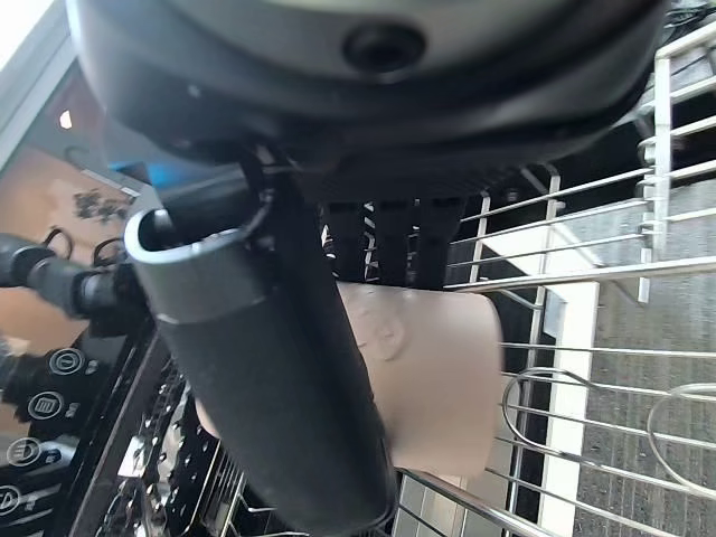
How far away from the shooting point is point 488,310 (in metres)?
0.10

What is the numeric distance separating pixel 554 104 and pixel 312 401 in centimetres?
6.0

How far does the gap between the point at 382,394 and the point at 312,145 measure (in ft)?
0.24

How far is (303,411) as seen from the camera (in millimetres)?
61

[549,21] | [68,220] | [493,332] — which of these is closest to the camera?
[549,21]

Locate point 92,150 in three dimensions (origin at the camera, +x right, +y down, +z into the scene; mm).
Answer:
(-150, -75, 192)

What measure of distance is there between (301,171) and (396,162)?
0.02m

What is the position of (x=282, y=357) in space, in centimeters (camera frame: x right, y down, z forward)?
(-1.2, 1.3, 5.6)

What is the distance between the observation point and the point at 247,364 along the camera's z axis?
5.5 centimetres

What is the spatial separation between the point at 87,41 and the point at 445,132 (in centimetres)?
4.7

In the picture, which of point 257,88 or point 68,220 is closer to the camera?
point 257,88

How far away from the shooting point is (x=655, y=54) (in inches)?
1.83

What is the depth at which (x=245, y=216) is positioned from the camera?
5.2 cm

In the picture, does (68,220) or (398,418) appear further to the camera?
(68,220)

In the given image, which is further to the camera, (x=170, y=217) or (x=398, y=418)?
(x=398, y=418)

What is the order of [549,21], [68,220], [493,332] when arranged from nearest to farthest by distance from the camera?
[549,21]
[493,332]
[68,220]

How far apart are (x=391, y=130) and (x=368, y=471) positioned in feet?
0.23

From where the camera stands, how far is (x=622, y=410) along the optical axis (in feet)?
0.45

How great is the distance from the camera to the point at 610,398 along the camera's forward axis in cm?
14.1

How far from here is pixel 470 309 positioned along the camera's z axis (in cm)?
9.7

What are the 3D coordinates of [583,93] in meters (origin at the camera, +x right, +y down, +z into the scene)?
(0.032, -0.026, 0.047)

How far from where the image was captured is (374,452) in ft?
0.25
